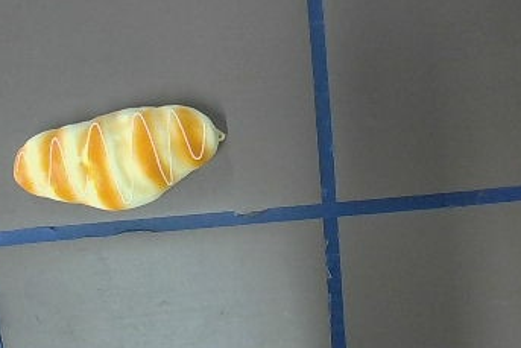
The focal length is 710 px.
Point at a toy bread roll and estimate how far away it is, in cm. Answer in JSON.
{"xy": [116, 160], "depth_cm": 44.1}
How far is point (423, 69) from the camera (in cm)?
46.1
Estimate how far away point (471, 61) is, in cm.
45.8
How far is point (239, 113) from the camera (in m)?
0.469
